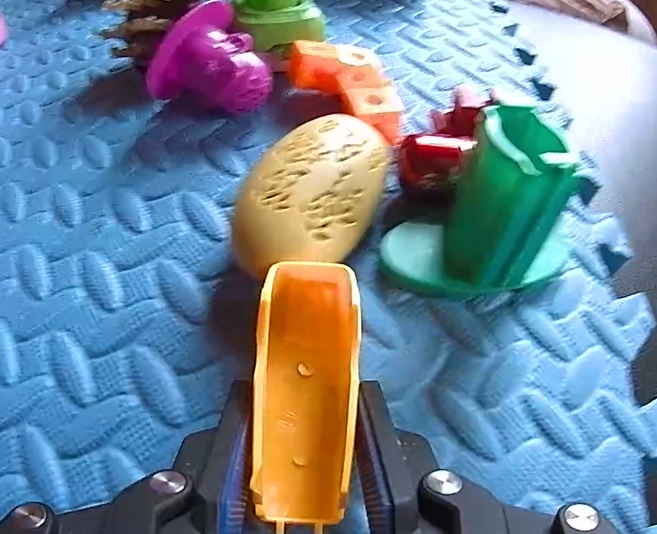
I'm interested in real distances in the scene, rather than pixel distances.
**Question:** Compute the norm of the vector from pixel x=494, y=27 to pixel x=628, y=526. Tell me briefly.
**Answer:** Estimated: 0.334 metres.

**Question:** Compared with pixel x=628, y=526, is pixel x=75, y=275 closer to the camera? Write 1 for yes and 0 for no.
**Answer:** 0

**Question:** Need the farther of pixel x=494, y=27 and pixel x=35, y=266 from the camera. Answer in a sentence.
**Answer:** Pixel x=494, y=27 lies farther out.

**Question:** Camera-to-pixel x=146, y=366 range? Tell me briefly.
**Answer:** Looks like 0.134 metres.

**Question:** Please determine how far apart pixel x=35, y=266 and pixel x=425, y=395 are. Tell me briefly.
**Answer:** Approximately 0.149 metres.

**Question:** i need the depth for pixel x=425, y=395
Tell me briefly.
**Answer:** Around 0.134 metres.

